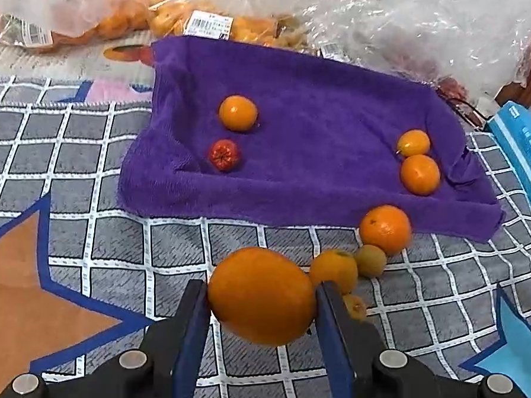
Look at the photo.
the purple towel at pixel (321, 162) camera depth ... 13 inches
which nearer the small red fruit at pixel (226, 154) vs the orange at pixel (259, 293) ... the orange
the orange at pixel (259, 293)–the small red fruit at pixel (226, 154) distance ... 7 inches
